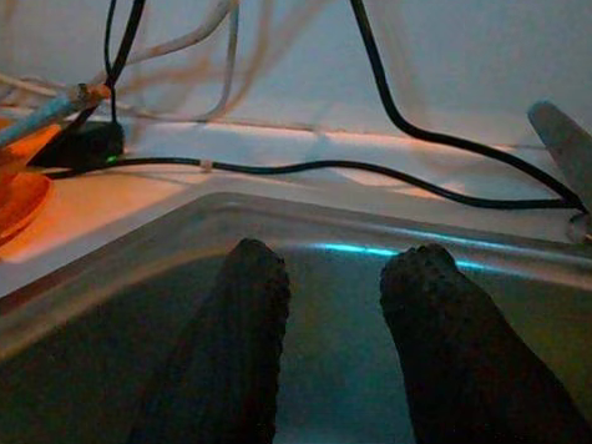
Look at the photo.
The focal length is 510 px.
> What's the depth of the spot at x=410, y=311 in this frame? (Unit: millimetres) A rough figure will do.
89 mm from the camera.
> For this image, determine the depth of the spot at x=560, y=398. (Unit: millimetres) A rough figure will do.
63 mm, roughly.
> Who's farther from the camera here, the spot at x=4, y=236 or the spot at x=137, y=57?
I think the spot at x=137, y=57.
> Camera-to-spot at x=296, y=196 range? (Unit: millimetres) A rough figure will do.
I'd say 351 mm.
